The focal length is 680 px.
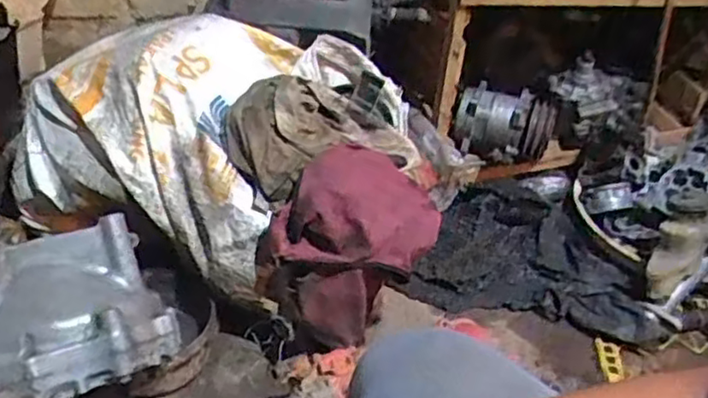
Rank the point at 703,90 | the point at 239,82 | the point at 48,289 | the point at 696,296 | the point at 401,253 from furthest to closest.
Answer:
the point at 703,90 > the point at 696,296 > the point at 239,82 > the point at 401,253 > the point at 48,289

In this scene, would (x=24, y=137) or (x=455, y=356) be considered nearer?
(x=455, y=356)

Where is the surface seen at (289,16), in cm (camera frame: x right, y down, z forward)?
(-12.1, -34.3, 128.8)

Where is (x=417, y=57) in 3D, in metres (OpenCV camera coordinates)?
(0.130, -0.290, 1.402)

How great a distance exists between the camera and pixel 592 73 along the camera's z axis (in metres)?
1.373

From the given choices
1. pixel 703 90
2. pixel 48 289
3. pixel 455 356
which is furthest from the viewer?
pixel 703 90

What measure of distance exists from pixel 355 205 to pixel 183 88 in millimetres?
319

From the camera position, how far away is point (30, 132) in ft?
3.619

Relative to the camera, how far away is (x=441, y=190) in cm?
131.6

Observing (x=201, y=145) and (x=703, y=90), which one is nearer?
(x=201, y=145)

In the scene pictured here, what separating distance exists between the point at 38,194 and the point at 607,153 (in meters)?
1.027

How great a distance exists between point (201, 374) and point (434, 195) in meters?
0.563

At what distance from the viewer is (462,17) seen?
120.7cm

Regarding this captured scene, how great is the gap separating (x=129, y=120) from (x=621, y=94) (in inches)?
39.46

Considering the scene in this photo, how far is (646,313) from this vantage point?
1116 millimetres

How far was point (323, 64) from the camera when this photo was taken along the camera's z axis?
3.607 feet

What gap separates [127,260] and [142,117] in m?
0.339

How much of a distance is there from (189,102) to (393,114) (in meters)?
0.322

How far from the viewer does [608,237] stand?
49.99 inches

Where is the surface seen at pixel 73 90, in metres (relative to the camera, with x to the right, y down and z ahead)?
(-0.428, -0.166, 1.045)

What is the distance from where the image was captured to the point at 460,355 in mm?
444

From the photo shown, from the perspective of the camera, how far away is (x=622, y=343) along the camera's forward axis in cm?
109.8

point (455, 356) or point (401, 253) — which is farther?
point (401, 253)
